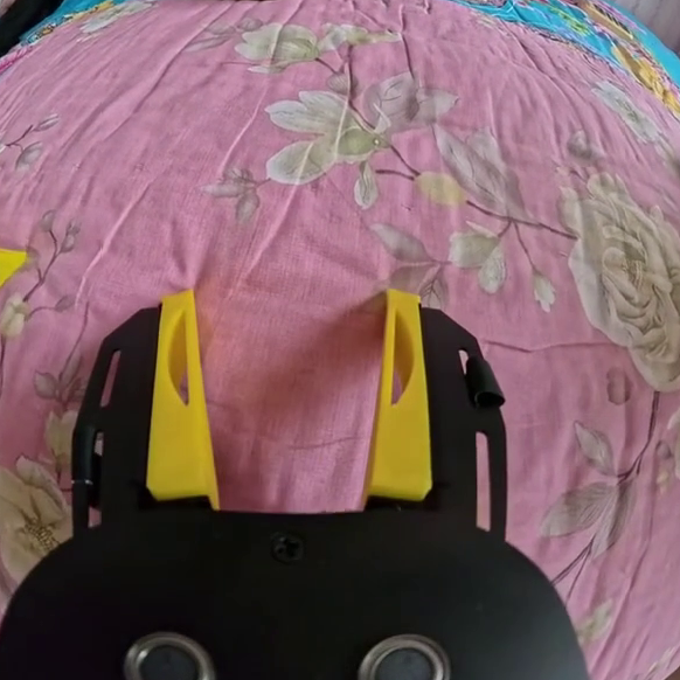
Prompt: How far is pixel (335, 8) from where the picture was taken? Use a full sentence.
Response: The distance between the camera and pixel (335, 8) comes out to 0.267 metres.

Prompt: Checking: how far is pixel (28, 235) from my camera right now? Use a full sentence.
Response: Pixel (28, 235) appears at a camera distance of 0.152 metres.

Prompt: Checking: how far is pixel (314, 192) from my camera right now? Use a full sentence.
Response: Relative to the camera, pixel (314, 192) sits at a depth of 0.189 metres.

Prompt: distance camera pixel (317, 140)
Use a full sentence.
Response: Measured from the camera, pixel (317, 140) is 0.199 metres away.

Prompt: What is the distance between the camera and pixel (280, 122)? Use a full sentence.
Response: Pixel (280, 122) appears at a camera distance of 0.199 metres.

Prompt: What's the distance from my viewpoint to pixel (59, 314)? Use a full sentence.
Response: The distance between the camera and pixel (59, 314) comes out to 0.141 metres.

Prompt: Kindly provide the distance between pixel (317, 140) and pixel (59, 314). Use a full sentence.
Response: The distance from pixel (317, 140) to pixel (59, 314) is 0.202 metres.

